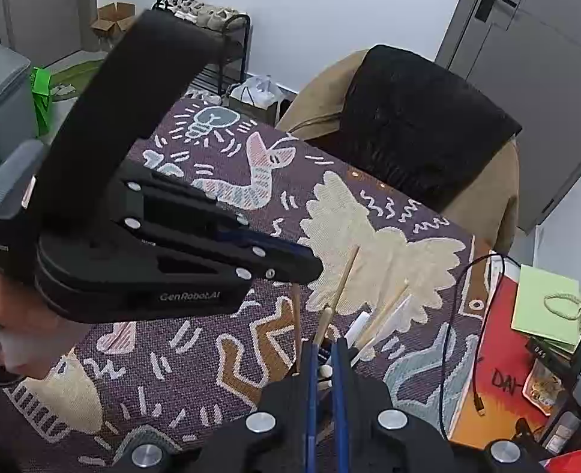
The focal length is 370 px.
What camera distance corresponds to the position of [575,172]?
136.2cm

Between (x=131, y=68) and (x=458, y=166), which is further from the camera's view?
(x=458, y=166)

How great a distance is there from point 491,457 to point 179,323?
398 mm

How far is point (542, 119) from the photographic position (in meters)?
1.33

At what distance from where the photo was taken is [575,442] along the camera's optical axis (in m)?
0.27

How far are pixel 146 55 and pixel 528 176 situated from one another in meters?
1.90

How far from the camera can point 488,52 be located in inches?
50.91

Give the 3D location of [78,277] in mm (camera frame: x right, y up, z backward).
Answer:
(-63, -11, -96)

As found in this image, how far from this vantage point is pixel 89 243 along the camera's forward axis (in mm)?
109

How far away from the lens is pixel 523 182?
157.3 centimetres

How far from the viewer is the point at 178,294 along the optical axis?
0.12 metres

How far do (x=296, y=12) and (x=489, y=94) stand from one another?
1.03 metres

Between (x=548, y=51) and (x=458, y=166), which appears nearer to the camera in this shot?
(x=458, y=166)

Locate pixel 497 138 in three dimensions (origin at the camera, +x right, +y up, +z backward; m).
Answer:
(0.362, 0.178, -0.562)

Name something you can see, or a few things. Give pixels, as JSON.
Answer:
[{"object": "stick", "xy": [322, 323]}]

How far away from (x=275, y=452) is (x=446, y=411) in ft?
1.27

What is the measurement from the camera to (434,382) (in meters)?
0.40

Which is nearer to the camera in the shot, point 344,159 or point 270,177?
point 270,177
